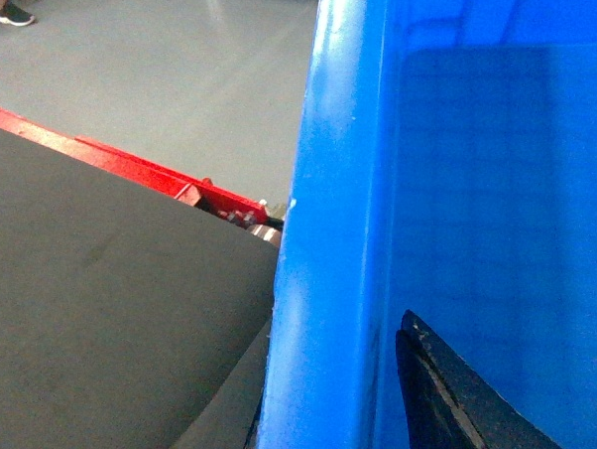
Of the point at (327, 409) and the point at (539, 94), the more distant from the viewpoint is the point at (539, 94).
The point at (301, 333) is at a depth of 6.7 centimetres.
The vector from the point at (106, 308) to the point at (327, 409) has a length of 37.1 centimetres.
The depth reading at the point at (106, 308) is 38.2 centimetres.
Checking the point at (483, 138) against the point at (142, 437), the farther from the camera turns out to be the point at (142, 437).
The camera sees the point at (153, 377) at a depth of 33.4 centimetres.
